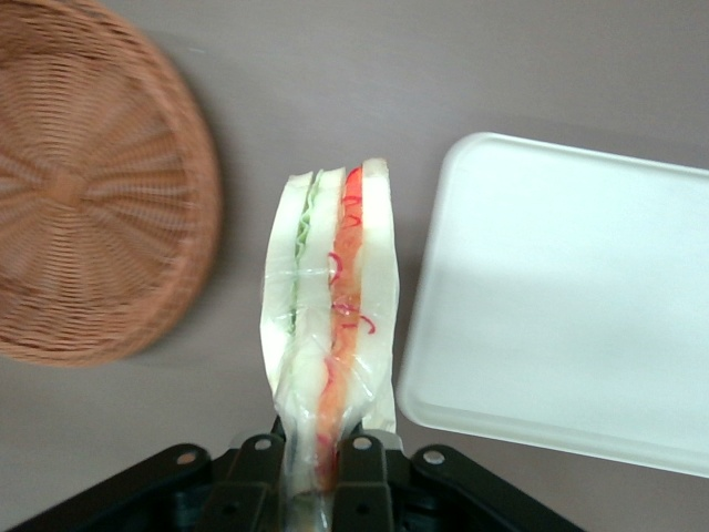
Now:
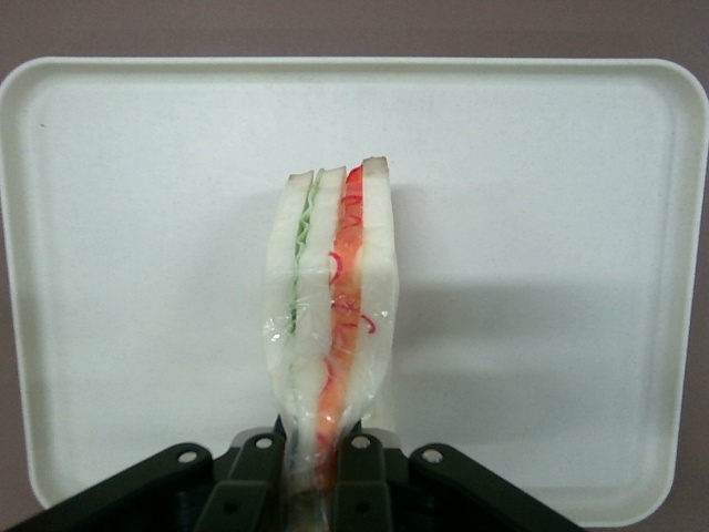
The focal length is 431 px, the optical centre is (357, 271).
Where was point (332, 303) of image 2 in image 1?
moved
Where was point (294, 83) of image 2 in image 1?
[642, 173]
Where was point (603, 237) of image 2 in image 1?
out of view
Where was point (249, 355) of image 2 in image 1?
[558, 338]
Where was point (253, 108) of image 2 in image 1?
[610, 183]
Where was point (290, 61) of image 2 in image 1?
[646, 159]
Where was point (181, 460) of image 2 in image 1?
on the gripper
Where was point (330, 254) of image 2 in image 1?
moved
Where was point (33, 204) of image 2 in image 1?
[448, 219]
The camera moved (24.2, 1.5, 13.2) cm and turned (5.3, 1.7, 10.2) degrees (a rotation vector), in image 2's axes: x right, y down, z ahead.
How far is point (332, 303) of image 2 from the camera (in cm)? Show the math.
In image 1: it moved, so can't triangulate
Depth: about 14.4 cm
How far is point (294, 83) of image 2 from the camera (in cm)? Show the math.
In image 1: (642, 173)
Lens distortion: small
With the camera's turn undone = (642, 173) rotated by (-5.3, -1.7, -10.2) degrees = (601, 170)
Parallax in x = 601 - 294 = 307 px
Pixels from centre = 601 - 357 = 244 px
Depth = (focal length * move right - pixels from centre * move ahead) / parallax = (431 * 24.2 - 244 * 13.2) / 307 = (10430.2 - 3220.8) / 307 = 7209.4 / 307 = 23.5 cm
